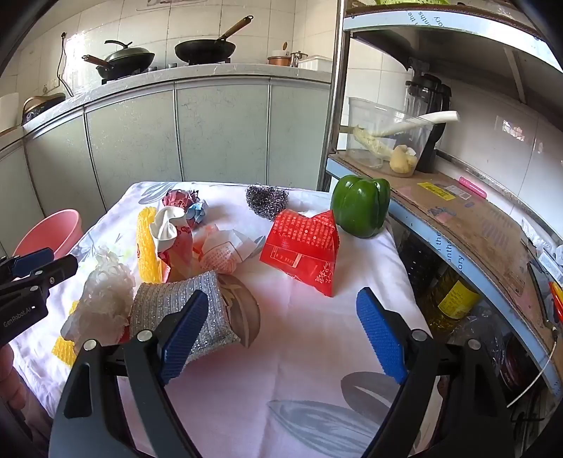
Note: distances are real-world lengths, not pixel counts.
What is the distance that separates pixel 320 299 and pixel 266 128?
861mm

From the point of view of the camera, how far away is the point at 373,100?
0.754 metres

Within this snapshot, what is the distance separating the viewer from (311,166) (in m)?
1.113

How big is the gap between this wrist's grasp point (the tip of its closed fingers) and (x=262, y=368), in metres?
0.086

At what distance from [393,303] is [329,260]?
0.311ft

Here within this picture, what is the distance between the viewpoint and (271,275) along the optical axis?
0.249 metres

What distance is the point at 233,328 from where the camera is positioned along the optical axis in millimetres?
190

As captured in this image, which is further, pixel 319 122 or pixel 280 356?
pixel 319 122

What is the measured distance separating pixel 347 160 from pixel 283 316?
1.340 feet

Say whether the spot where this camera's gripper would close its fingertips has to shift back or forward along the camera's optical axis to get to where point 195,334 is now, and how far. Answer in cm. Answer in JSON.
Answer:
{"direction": "back", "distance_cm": 4.0}

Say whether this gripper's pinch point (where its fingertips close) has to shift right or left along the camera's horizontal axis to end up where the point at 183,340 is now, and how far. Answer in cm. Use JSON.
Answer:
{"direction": "left", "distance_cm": 4.3}

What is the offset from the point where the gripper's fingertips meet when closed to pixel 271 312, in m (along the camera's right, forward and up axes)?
(-0.012, 0.079, -0.044)

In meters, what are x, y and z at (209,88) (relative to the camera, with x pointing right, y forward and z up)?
(-0.283, 0.678, 0.562)

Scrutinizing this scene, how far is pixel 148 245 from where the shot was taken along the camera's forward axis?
18.8cm

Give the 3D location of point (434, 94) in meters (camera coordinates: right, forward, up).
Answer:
(0.409, 0.385, 0.372)

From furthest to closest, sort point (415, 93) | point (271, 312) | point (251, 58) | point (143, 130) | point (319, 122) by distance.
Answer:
point (251, 58) > point (319, 122) > point (143, 130) > point (415, 93) > point (271, 312)

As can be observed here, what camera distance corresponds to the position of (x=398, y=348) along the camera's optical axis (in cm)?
6.4

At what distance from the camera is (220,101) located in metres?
0.729

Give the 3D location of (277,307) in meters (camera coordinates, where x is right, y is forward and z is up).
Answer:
(-0.005, 0.214, -0.077)

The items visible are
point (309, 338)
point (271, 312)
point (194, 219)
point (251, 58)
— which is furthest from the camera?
point (251, 58)

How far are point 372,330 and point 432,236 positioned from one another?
1.048ft

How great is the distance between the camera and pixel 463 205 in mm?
357

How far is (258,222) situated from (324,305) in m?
0.163

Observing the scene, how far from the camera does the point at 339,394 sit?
139 mm

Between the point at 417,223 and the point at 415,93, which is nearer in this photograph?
the point at 417,223

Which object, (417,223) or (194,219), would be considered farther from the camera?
(417,223)

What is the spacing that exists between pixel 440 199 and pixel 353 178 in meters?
0.246
